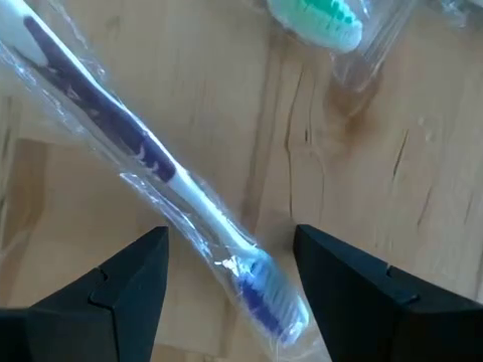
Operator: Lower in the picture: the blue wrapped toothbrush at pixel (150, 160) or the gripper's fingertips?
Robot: The gripper's fingertips are lower in the picture.
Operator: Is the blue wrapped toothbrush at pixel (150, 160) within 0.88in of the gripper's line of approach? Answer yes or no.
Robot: no
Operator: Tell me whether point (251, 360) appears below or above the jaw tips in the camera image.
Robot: Point (251, 360) appears below the jaw tips in the camera image.
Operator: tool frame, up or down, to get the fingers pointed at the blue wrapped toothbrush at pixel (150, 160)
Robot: It's up.
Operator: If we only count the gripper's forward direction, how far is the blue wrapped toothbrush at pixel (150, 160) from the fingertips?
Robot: The blue wrapped toothbrush at pixel (150, 160): 0.5cm.
